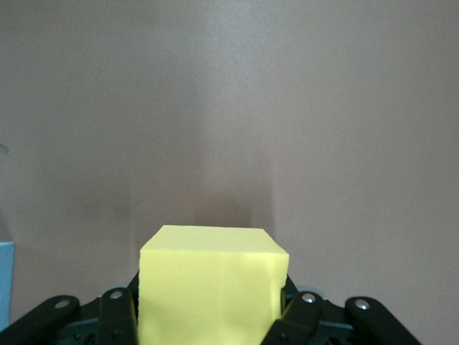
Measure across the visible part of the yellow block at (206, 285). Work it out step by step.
Physical size ≈ 5.9 cm
Opposite edges: (139, 285), (282, 287)
Size in the image = √((282 − 139)² + (287 − 285)²) = 143 px
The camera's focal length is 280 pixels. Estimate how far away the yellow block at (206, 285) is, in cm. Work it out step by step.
Depth = focal length × physical size ÷ size in the image = 280 × 5.9 ÷ 143 = 11.6 cm
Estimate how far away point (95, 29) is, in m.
0.189
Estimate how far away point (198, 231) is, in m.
0.144
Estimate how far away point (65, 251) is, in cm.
17.7
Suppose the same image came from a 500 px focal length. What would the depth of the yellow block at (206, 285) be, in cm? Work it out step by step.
Depth = focal length × physical size ÷ size in the image = 500 × 5.9 ÷ 143 = 20.6 cm
